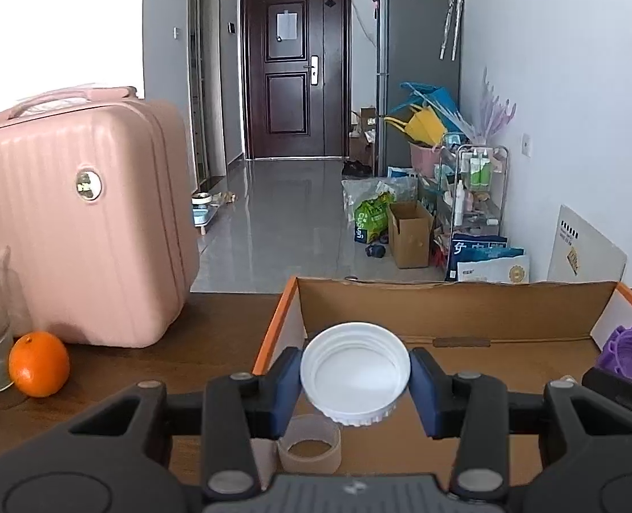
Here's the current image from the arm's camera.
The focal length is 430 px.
The white screw lid at (356, 374) to the open cardboard box at (452, 310), how far? A rough figure will do.
Answer:
Looks like 11 inches.
The pink suitcase at (69, 222) to the spot at pixel (80, 427), how far? A rough figure will do.
Answer:
Looks like 12 inches.
The spot at pixel (319, 370) to the spot at pixel (199, 198), how far? A rough figure will do.
Answer:
Looks like 116 inches.
